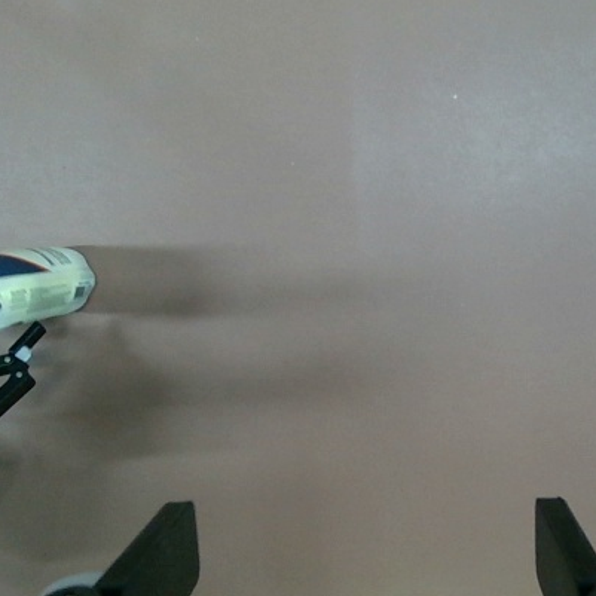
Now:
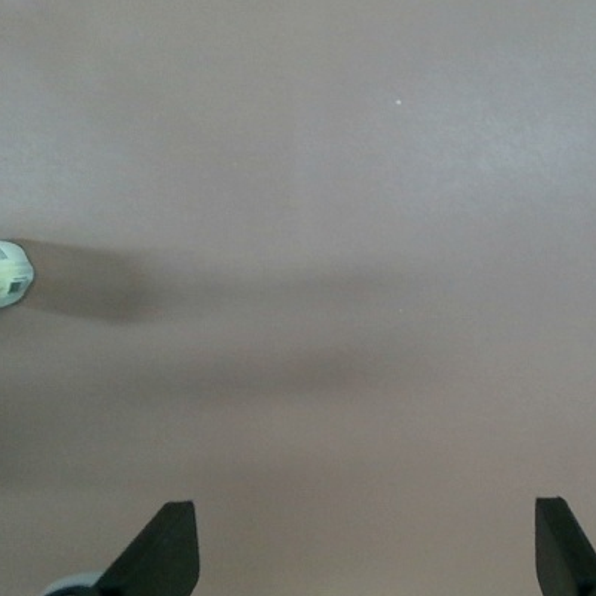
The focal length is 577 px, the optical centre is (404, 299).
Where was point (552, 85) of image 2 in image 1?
out of view
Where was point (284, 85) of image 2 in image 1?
[340, 83]
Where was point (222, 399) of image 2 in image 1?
[283, 398]
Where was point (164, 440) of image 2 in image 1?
[226, 442]
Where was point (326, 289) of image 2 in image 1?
[386, 285]
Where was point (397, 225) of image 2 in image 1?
[456, 219]
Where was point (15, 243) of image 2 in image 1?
[77, 250]
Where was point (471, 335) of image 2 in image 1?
[532, 326]
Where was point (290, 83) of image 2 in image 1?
[346, 81]
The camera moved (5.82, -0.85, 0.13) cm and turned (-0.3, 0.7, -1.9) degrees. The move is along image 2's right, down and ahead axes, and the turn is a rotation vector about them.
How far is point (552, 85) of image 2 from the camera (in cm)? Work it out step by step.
In image 1: out of view, so can't triangulate
Depth by eye ≈ 58.9 cm
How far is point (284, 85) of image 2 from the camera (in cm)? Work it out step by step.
In image 1: (340, 83)
Lens distortion: small
Corrected for the turn = (340, 83) rotated by (0.3, -0.7, 1.9) degrees = (340, 77)
Parallax in x = 340 - 284 = 56 px
Pixels from centre = 340 - 404 = -64 px
Depth = (focal length * move right - pixels from centre * move ahead) / parallax = (577 * 5.82 - (-64) * 0.13) / 56 = (3358.14 - (-8.32)) / 56 = 3366.46 / 56 = 60.1 cm
